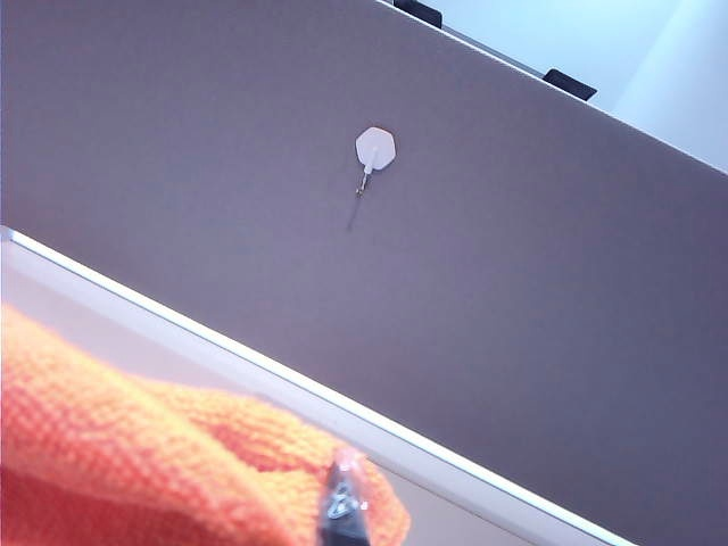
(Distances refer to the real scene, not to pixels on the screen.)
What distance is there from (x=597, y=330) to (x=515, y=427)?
11.9cm

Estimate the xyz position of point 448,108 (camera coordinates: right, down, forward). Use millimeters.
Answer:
(56, -117, 372)

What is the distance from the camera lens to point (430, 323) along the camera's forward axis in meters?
0.444

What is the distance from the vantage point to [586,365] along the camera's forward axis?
428mm

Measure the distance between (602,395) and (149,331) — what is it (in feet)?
1.356

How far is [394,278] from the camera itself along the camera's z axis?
43.5 cm

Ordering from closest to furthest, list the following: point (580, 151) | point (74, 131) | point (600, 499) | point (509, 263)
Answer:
point (580, 151), point (509, 263), point (74, 131), point (600, 499)

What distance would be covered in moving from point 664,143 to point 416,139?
0.168 meters

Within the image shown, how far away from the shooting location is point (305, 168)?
41.4 cm

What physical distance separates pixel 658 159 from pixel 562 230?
0.077 metres

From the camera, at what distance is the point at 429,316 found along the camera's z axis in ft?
1.450

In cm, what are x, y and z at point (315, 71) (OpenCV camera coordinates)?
(-4.0, -14.8, 38.2)

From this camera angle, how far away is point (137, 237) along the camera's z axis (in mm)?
476

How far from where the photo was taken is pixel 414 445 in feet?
1.662

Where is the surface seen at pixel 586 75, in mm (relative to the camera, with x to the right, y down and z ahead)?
(1294, -1174, 3117)

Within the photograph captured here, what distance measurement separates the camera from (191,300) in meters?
0.492

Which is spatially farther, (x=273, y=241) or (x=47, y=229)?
(x=47, y=229)

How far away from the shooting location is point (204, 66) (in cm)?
39.9

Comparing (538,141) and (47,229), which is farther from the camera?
(47,229)

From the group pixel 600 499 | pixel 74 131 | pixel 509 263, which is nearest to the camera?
pixel 509 263

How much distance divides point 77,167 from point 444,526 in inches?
17.56

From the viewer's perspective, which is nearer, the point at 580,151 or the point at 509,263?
the point at 580,151

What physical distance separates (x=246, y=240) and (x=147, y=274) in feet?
0.372
